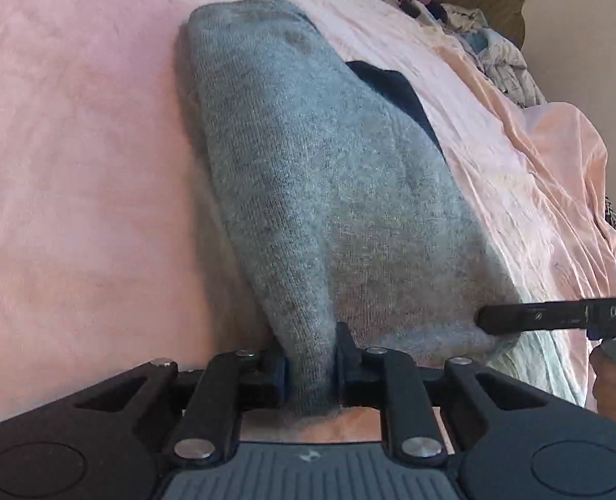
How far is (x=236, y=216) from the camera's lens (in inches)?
5.95

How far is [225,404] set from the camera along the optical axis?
77 mm

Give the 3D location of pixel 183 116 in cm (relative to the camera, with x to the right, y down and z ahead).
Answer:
(-6.9, -7.4, 20.0)

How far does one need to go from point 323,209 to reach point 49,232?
0.114 m

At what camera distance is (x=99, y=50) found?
0.621ft

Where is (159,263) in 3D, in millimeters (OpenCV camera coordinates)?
(-60, 5, 149)

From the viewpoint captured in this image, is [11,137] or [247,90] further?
[247,90]

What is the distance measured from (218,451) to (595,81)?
242.4 centimetres

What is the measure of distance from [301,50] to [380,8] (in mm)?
580

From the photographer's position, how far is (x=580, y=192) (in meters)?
0.650

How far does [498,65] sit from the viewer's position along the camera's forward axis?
1.197m

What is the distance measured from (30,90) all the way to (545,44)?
8.336 feet

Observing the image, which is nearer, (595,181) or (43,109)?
(43,109)

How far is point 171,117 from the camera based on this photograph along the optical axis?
0.638ft

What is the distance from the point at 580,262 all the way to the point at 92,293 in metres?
0.593

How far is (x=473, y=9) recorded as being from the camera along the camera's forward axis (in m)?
1.574

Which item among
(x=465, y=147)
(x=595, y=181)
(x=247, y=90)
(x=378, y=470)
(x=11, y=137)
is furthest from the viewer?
(x=595, y=181)

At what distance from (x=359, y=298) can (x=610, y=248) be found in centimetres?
74.2

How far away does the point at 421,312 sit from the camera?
191 mm

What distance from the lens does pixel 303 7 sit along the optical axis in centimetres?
41.3

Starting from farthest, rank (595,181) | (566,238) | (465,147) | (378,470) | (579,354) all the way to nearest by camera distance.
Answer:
(595,181) → (566,238) → (465,147) → (579,354) → (378,470)

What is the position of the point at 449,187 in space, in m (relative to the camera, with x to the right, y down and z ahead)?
(0.092, -0.040, 0.239)

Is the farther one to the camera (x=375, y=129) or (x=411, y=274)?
(x=375, y=129)
